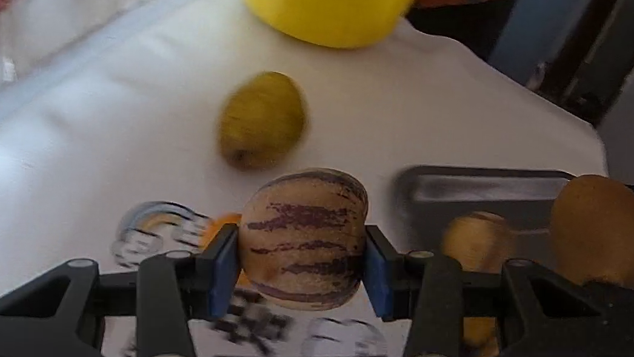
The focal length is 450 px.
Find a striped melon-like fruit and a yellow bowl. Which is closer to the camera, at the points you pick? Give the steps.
Striped melon-like fruit: pixel (303, 227), depth ≈ 13.5 cm
Yellow bowl: pixel (313, 2), depth ≈ 37.1 cm
Depths: 13.5 < 37.1
Answer: striped melon-like fruit
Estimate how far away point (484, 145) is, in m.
0.38
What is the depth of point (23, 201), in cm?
21.0
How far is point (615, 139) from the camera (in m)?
1.28
